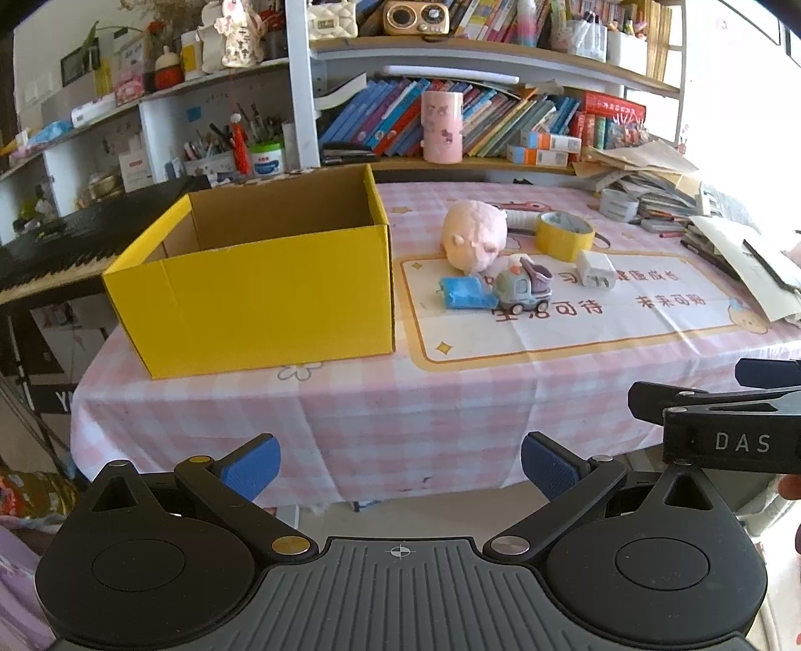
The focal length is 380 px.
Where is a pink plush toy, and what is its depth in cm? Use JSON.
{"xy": [474, 227], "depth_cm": 38.8}
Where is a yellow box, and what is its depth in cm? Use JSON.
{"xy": [276, 272], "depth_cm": 25.2}
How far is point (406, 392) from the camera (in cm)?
29.6
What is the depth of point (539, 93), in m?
0.733
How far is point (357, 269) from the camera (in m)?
0.263
